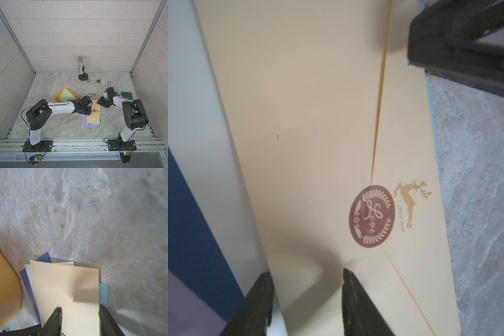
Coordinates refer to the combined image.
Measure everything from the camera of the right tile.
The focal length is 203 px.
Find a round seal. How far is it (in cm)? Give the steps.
Location: (372, 216)
Endpoints: (370, 247), (373, 185)
Apparent size = √((373 - 370)² + (247 - 185)²) = 62 px
Real size ≈ 3.2 cm
Distance from the camera = focal length × real size / apparent size = 203 × 3.2 / 62 = 10.5 cm
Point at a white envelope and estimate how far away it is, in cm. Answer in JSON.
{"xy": [177, 98], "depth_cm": 7.5}
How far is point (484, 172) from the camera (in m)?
0.146
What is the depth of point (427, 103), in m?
0.117
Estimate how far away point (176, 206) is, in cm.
8.0
